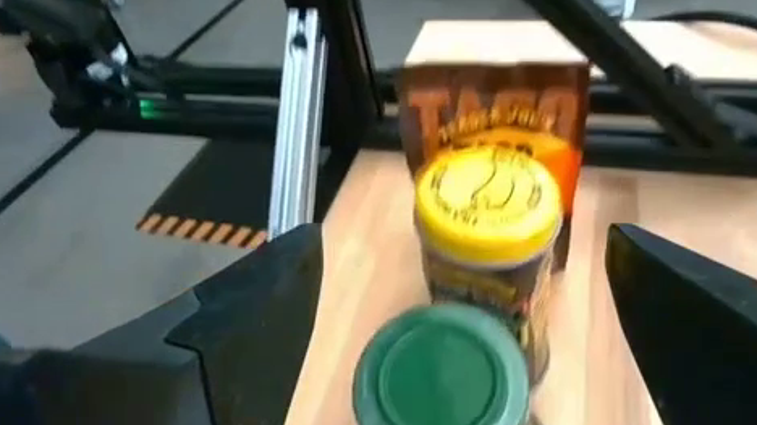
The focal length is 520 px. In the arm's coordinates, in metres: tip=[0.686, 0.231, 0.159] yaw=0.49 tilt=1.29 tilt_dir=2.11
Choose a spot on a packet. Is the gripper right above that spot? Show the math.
Packet: pixel (494, 118)
Where the gripper would land: (486, 353)
Offset right in the picture ≈ 0.015 m
Offset up in the picture ≈ 0.109 m
Picture right, in the arm's axes = (cos(yaw), sin(yaw)) = (cos(0.49), sin(0.49)) = (0.882, 0.471)
Picture up, in the arm's axes = (-sin(yaw), cos(yaw)) = (-0.471, 0.882)
Move = offset right × picture right + offset up × picture up = 0.015 × (0.882, 0.471) + 0.109 × (-0.471, 0.882) = (-0.038, 0.103) m
New position = tip + move = (0.686, 0.231) + (-0.038, 0.103) = (0.648, 0.334) m
Distance to move = √((-0.038)² + 0.103²) = 0.110 m
Lined up (within 0.02 m)? 0.110 ≥ 0.02, so no
